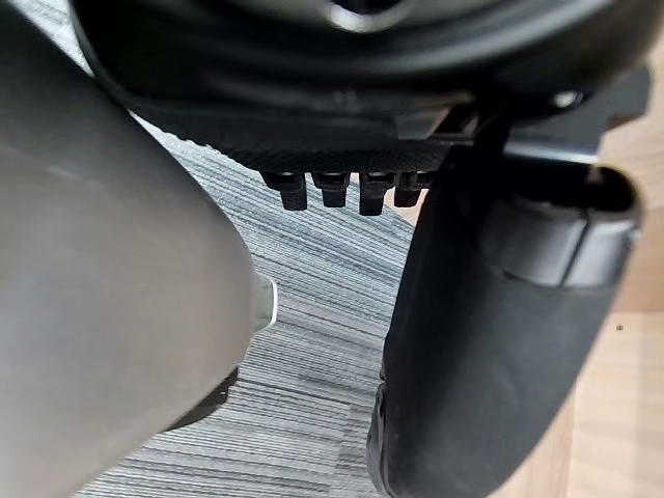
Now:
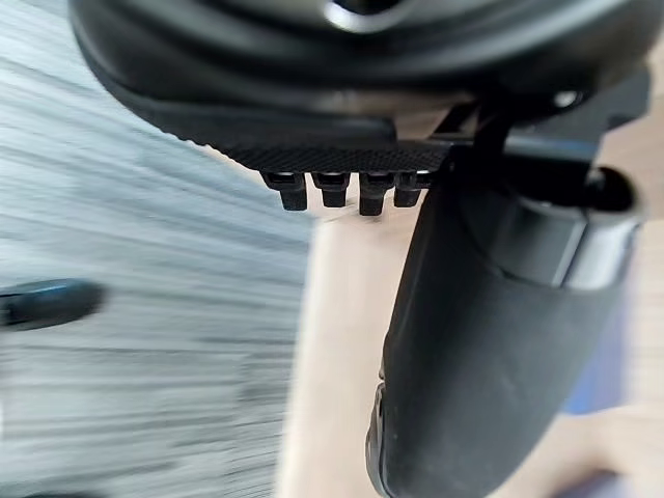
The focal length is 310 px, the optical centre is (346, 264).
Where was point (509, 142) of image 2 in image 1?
on the gripper
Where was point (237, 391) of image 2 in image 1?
[333, 451]
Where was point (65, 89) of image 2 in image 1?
hidden
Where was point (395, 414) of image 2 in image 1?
on the gripper
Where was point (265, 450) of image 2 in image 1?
out of view
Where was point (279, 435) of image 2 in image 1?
out of view
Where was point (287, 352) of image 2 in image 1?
hidden
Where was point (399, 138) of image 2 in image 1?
on the gripper
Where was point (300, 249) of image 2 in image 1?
hidden
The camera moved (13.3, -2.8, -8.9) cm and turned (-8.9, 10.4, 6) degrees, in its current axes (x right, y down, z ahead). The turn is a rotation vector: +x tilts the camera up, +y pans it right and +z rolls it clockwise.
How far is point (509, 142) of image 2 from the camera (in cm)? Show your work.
Match in image 1: it moves with the camera, so can't triangulate
Estimated depth ≈ 4.7 cm
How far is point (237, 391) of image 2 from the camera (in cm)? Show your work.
Match in image 1: (333, 451)
Lens distortion: small
Corrected for the turn = (333, 451) rotated by (8.9, -10.4, -6) degrees = (295, 396)
Disparity in x = 295 - 237 = 58 px
Pixels from centre = 295 - 346 = -51 px
Depth = (focal length × move right - pixels from centre × move ahead) / disparity = (310 × 13.3 - (-51) × (-8.9)) / 58 = (4123 - 453.9) / 58 = 3669.1 / 58 = 63.3 cm
